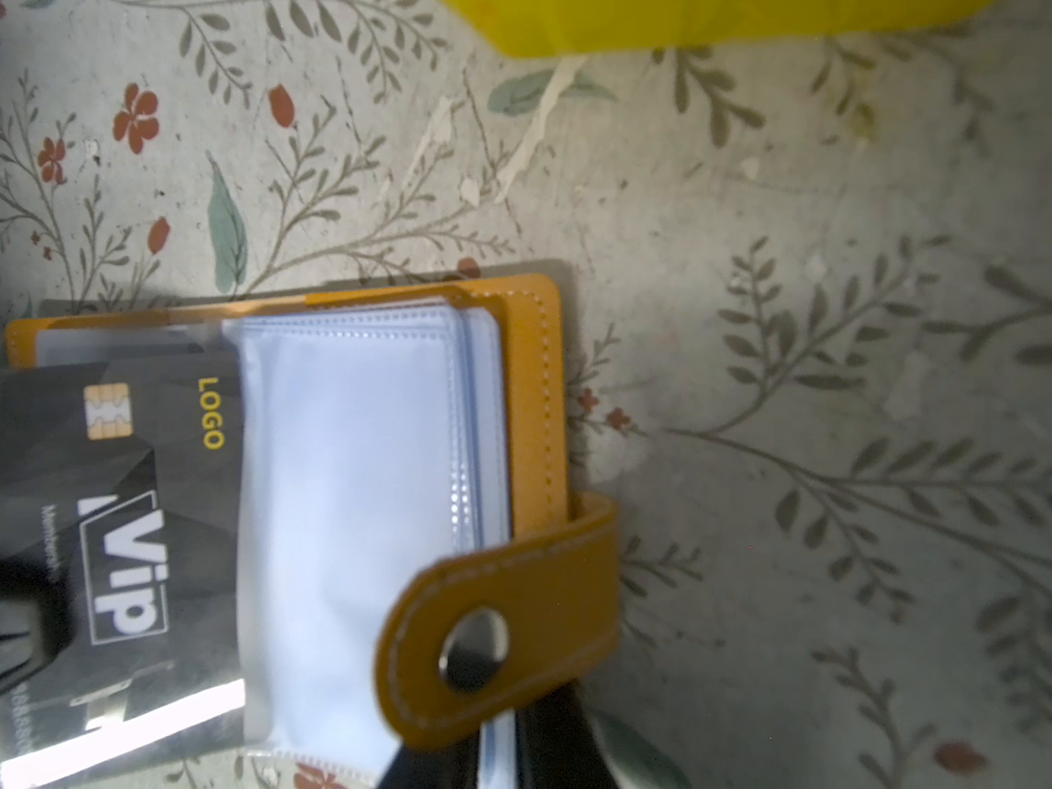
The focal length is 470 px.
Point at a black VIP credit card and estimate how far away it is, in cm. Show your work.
Position in the image: (108, 502)
Opposite edges: (97, 364), (128, 728)
Span in pixels = sqrt((128 - 97)^2 + (728 - 364)^2) = 365 px
Physical span ≈ 7.7 cm
Depth = focal length * physical span / span in pixels = 470 * 7.7 / 365 = 9.9 cm
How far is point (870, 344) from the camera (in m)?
0.076
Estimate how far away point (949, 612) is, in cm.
7.5
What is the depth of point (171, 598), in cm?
10.6
